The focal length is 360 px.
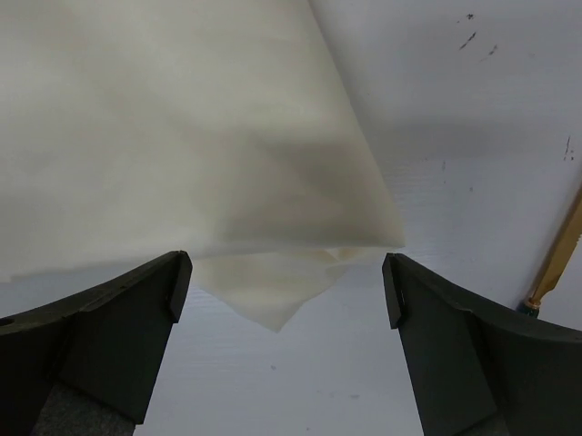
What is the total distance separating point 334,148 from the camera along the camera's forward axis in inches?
7.97

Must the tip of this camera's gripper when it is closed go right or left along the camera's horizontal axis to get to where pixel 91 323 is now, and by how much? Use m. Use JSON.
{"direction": "left", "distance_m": 0.044}

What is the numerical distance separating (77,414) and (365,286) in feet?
0.570

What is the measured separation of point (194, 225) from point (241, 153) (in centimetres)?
5.2

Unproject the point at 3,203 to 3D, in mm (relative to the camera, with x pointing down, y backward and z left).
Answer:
(-7, -213, 178)

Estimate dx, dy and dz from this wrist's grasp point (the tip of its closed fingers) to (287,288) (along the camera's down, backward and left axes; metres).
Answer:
(0.027, -0.078, 0.001)

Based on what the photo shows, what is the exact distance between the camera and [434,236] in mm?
218

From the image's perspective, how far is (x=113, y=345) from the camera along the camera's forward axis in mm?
96

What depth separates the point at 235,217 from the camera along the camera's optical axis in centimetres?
21.4

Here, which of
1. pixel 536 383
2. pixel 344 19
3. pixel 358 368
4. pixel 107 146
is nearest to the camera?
pixel 536 383

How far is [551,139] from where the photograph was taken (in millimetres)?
201

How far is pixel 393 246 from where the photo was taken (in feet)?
0.722

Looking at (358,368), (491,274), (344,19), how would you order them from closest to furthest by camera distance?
(344,19) < (491,274) < (358,368)

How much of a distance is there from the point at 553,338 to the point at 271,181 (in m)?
0.164

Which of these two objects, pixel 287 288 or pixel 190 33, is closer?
pixel 190 33

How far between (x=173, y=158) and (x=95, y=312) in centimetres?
13.0

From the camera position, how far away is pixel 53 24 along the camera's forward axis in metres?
0.183

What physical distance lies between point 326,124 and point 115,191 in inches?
5.11

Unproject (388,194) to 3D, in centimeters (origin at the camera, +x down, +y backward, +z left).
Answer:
(-1.2, -21.0, -5.3)

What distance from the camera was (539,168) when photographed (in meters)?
0.206

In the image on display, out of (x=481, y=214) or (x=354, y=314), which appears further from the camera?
(x=354, y=314)

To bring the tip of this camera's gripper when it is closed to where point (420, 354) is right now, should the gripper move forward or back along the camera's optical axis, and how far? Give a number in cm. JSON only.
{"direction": "back", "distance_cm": 3.8}

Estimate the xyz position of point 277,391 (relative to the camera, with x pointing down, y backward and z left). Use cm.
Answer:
(12.9, -26.0, 1.6)

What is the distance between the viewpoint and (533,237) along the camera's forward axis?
21.9cm

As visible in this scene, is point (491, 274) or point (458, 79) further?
point (491, 274)

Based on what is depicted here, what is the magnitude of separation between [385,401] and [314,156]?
188 millimetres

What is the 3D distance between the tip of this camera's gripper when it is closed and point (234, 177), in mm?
77
